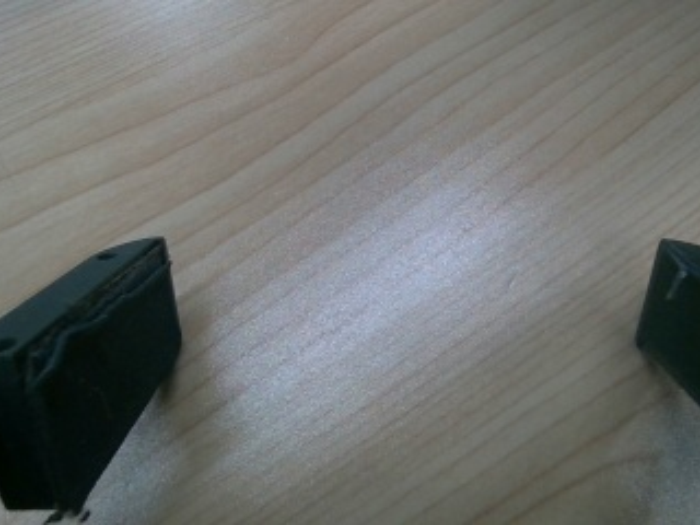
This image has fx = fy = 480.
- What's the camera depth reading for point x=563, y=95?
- 12 cm
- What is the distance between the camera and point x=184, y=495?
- 9 cm
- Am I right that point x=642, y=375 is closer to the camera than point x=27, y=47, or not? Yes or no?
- yes
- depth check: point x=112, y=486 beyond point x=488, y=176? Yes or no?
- no
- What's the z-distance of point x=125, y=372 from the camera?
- 7 cm
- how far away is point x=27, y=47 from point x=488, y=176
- 13 cm
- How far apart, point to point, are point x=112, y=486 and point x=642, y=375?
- 10 cm
